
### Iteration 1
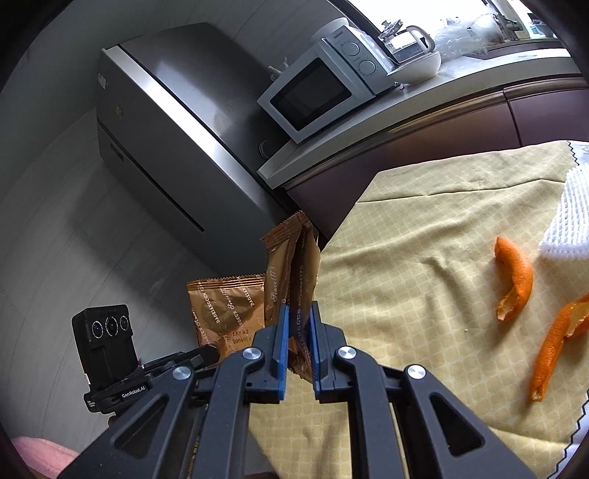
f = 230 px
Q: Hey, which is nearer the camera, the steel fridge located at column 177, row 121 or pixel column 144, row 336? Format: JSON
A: {"value": "steel fridge located at column 177, row 121"}

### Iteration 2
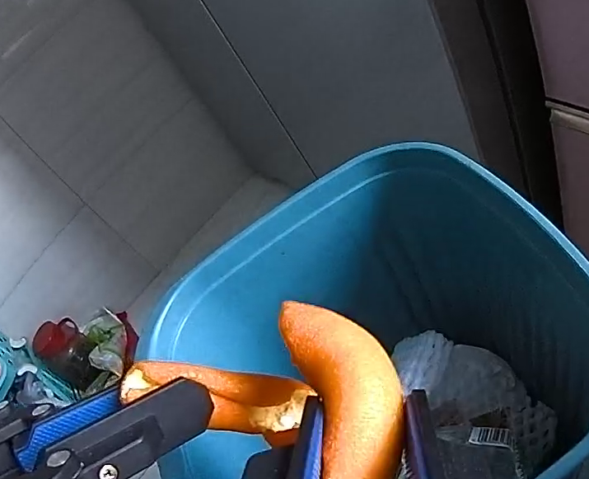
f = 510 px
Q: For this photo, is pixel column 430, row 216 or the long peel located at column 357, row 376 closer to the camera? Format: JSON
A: {"value": "long peel located at column 357, row 376"}
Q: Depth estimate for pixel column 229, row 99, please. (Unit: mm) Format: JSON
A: {"value_mm": 1162}
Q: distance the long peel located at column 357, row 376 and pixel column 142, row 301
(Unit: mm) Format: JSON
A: {"value_mm": 1467}
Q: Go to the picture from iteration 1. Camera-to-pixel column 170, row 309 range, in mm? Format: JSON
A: {"value_mm": 1336}
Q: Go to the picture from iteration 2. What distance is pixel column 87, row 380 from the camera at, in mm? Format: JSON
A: {"value_mm": 1339}
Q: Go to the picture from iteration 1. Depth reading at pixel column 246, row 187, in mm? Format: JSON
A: {"value_mm": 723}
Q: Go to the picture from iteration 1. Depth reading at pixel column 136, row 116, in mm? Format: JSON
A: {"value_mm": 593}
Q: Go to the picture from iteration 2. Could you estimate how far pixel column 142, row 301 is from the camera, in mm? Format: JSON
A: {"value_mm": 1493}
